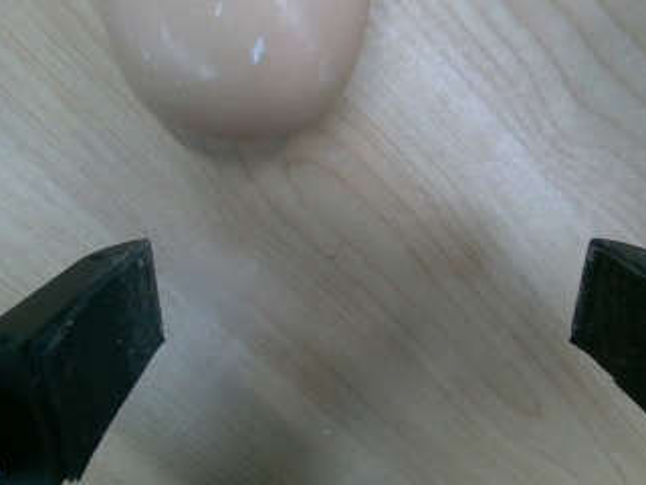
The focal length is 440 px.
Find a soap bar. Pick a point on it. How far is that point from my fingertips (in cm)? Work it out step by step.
Where the fingertips would meet: pixel (377, 267), depth ~ 11.2 cm
Soap bar: pixel (231, 61), depth ~ 8.5 cm
Forward = object depth - fingertip depth = 8.5 - 11.2 = -2.7 cm
Right of the fingertips ~ -3.0 cm
Down from the fingertips ~ -4.2 cm
Total distance = sqrt(forward**2 + right**2 + down**2) = sqrt((-2.7)**2 + (-3.0)**2 + (-4.2)**2) = 5.8 cm
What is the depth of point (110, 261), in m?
0.077
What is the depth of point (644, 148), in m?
0.113
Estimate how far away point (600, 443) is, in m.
0.129
